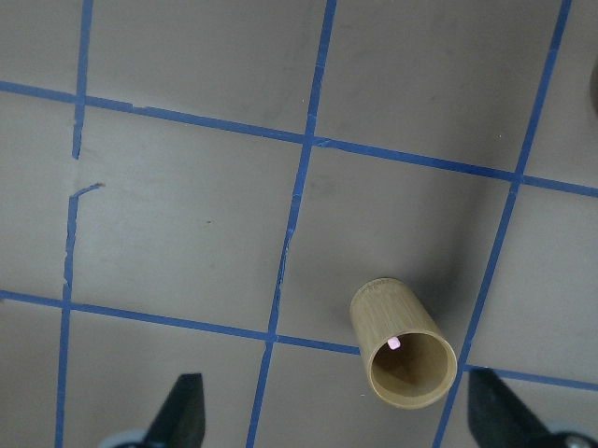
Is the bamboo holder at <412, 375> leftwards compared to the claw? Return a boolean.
False
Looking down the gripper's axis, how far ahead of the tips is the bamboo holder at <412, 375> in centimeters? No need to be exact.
27 cm.
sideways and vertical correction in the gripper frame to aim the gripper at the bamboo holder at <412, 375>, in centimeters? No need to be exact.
Right by 10 cm, down by 13 cm.
